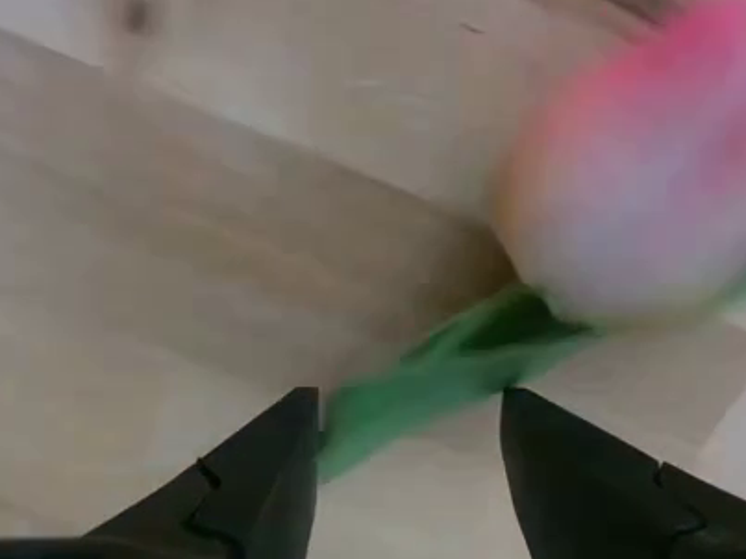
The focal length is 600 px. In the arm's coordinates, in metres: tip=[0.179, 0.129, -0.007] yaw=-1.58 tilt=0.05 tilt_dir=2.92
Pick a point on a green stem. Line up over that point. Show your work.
Green stem: at (415, 387)
Spot straight below the gripper: (422, 395)
Error right in the image: about -0.001 m
Error up in the image: about 0.002 m
Image right, in the arm's axes = (cos(yaw), sin(yaw)) = (cos(-1.58), sin(-1.58)) = (-0.009, -1.000)
Image up, in the arm's axes = (-sin(yaw), cos(yaw)) = (1.000, -0.009)
Move = error right * image right + error up * image up = -0.001 * (-0.009, -1.000) + 0.002 * (1.000, -0.009) = (0.002, 0.001) m
Target = tip + move = (0.179, 0.129) + (0.002, 0.001) = (0.181, 0.130) m
Length of the move = sqrt(0.002^2 + 0.001^2) = 0.002 m
Lined up before the move (within 0.02 m)? 0.002 < 0.02, so yes
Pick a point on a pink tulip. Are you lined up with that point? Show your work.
Pink tulip: at (696, 163)
Spot straight below the gripper: (422, 395)
Error right in the image: about 0.035 m
Error up in the image: about 0.046 m
Image right, in the arm's axes = (cos(yaw), sin(yaw)) = (cos(-1.58), sin(-1.58)) = (-0.009, -1.000)
Image up, in the arm's axes = (-sin(yaw), cos(yaw)) = (1.000, -0.009)
Move = error right * image right + error up * image up = 0.035 * (-0.009, -1.000) + 0.046 * (1.000, -0.009) = (0.046, -0.035) m
Target = tip + move = (0.179, 0.129) + (0.046, -0.035) = (0.225, 0.094) m
Length of the move = sqrt(0.046^2 + (-0.035)^2) = 0.058 m
Lined up (within 0.02 m)? 0.058 >= 0.02, so no
